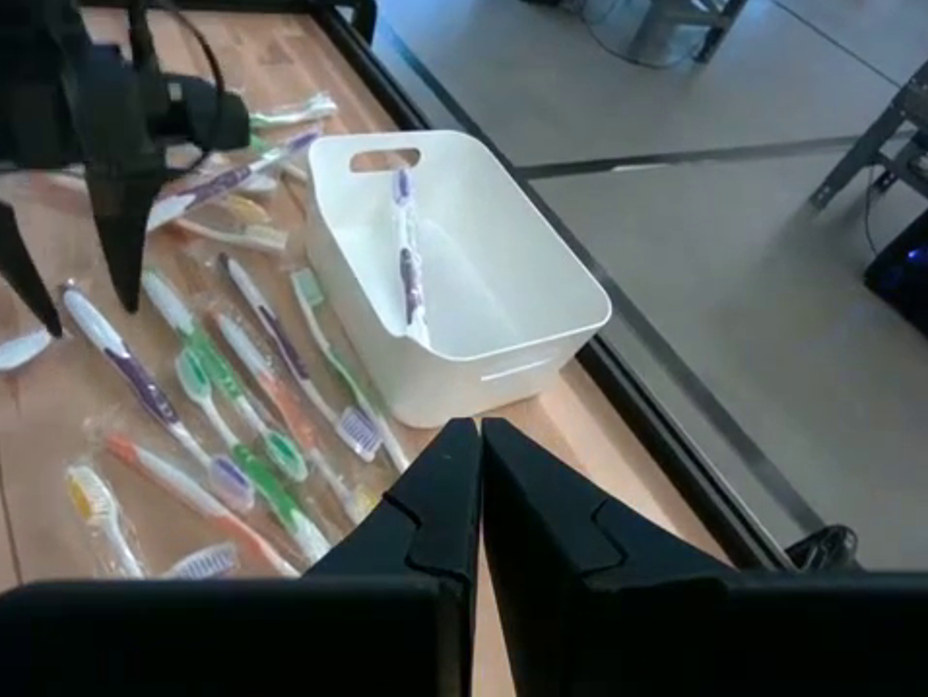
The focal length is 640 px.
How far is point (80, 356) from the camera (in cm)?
35.4
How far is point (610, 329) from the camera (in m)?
1.77
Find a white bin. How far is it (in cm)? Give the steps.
Pixel: (519, 307)
Opposite edges: (377, 134), (522, 397)
Size in pixels = √((522 − 377)² + (397 − 134)²) = 300 px
True size ≈ 20.6 cm
Distance from the camera = focal length × true size / size in pixels = 640 × 20.6 / 300 = 43.9 cm
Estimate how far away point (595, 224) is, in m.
2.09
